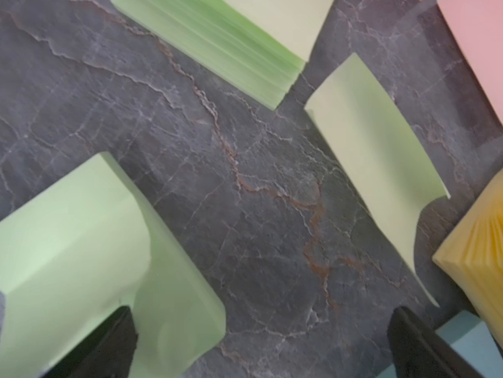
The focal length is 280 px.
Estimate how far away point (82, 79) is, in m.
0.120
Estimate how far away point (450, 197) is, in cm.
14.7
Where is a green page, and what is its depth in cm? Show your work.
Location: (356, 116)
Endpoints: (353, 184), (420, 142)
Span in pixels = sqrt((420 - 353)^2 + (184 - 142)^2) = 79 px
True span ≈ 4.1 cm
Distance from the camera = focal length * true span / span in pixels = 280 * 4.1 / 79 = 14.5 cm
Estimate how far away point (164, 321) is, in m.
0.094
